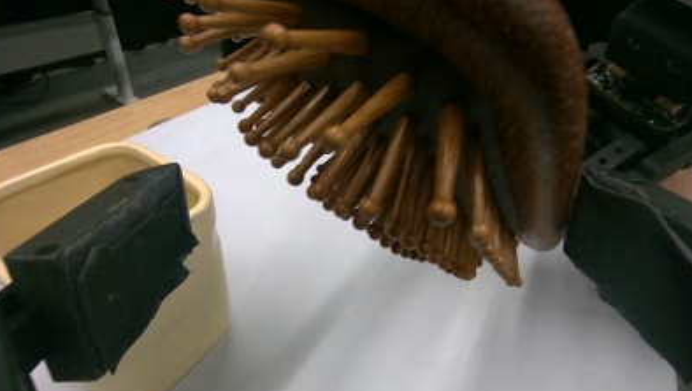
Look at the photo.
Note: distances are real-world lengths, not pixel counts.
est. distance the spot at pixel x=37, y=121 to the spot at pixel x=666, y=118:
195 centimetres
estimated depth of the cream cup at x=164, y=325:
18 centimetres
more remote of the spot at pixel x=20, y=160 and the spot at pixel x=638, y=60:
the spot at pixel x=20, y=160
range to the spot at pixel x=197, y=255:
18 centimetres
